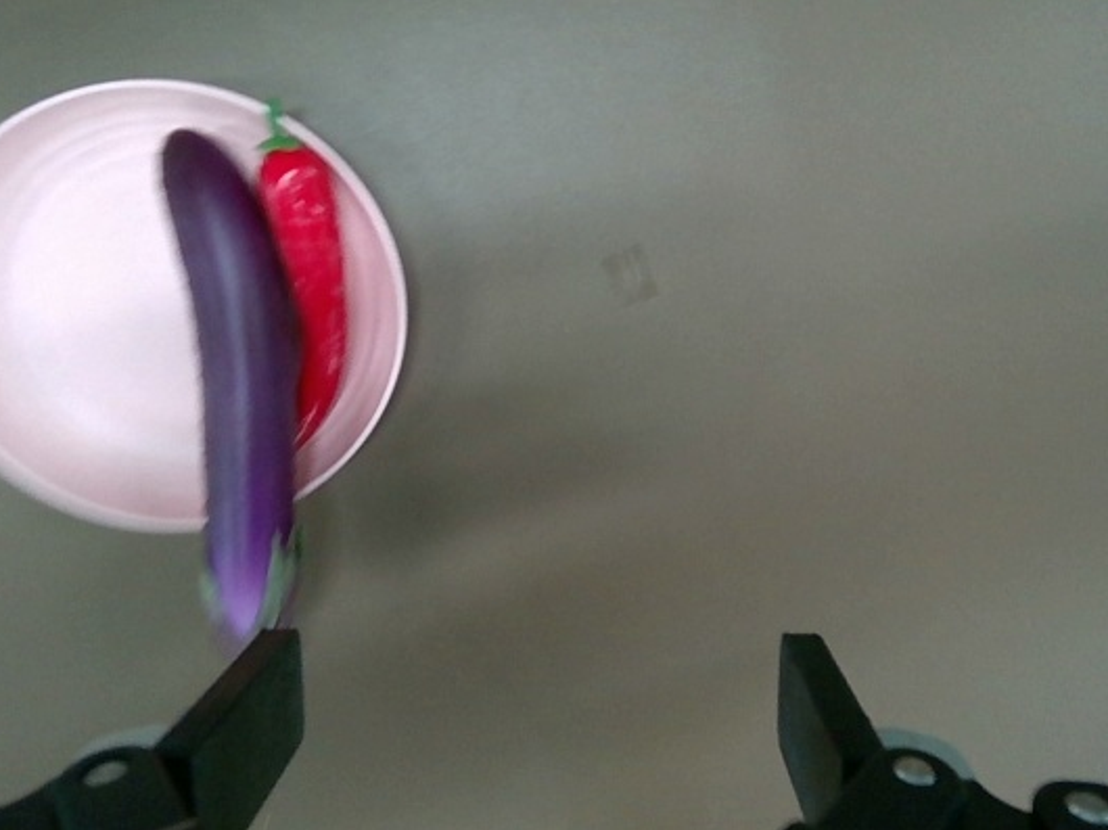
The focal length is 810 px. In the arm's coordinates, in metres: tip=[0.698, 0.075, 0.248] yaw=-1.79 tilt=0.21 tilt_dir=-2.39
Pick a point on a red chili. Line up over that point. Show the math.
Red chili: at (293, 174)
Where the gripper would land: (487, 364)
Offset right in the picture ≈ -0.079 m
Offset up in the picture ≈ 0.096 m
Picture right, in the arm's axes = (cos(yaw), sin(yaw)) = (cos(-1.79), sin(-1.79)) = (-0.217, -0.976)
Picture up, in the arm's axes = (-sin(yaw), cos(yaw)) = (0.976, -0.217)
Move = offset right * picture right + offset up * picture up = -0.079 * (-0.217, -0.976) + 0.096 * (0.976, -0.217) = (0.111, 0.056) m
New position = tip + move = (0.698, 0.075) + (0.111, 0.056) = (0.809, 0.131) m
Distance to move = sqrt(0.111^2 + 0.056^2) = 0.124 m
Lined up before moving (within 0.02 m)? 0.124 >= 0.02, so no
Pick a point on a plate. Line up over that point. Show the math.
Plate: at (57, 327)
Where the gripper would land: (487, 364)
Offset right in the picture ≈ -0.193 m
Offset up in the picture ≈ 0.031 m
Picture right, in the arm's axes = (cos(yaw), sin(yaw)) = (cos(-1.79), sin(-1.79)) = (-0.217, -0.976)
Picture up, in the arm's axes = (-sin(yaw), cos(yaw)) = (0.976, -0.217)
Move = offset right * picture right + offset up * picture up = -0.193 * (-0.217, -0.976) + 0.031 * (0.976, -0.217) = (0.072, 0.182) m
New position = tip + move = (0.698, 0.075) + (0.072, 0.182) = (0.770, 0.257) m
Distance to move = sqrt(0.072^2 + 0.182^2) = 0.196 m
Lined up before moving (within 0.02 m)? 0.196 >= 0.02, so no
